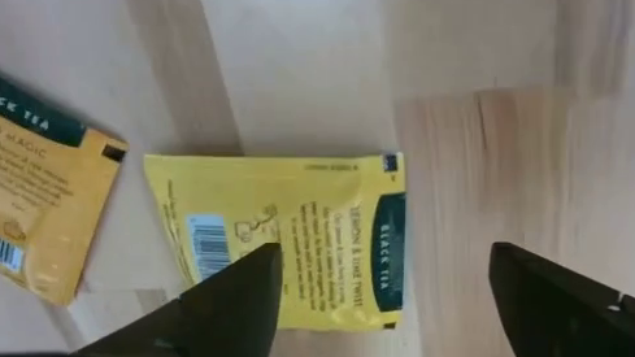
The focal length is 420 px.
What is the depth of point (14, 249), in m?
0.143
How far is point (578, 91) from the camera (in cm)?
10.5
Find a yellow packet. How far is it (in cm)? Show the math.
Position in the image: (320, 204)
Endpoints: (172, 243), (403, 242)
Apparent span = sqrt((403 - 172)^2 + (243 - 242)^2) = 231 px
True span ≈ 7.4 cm
Distance = focal length * true span / apparent span = 420 * 7.4 / 231 = 13.5 cm
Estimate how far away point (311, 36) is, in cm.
10.6
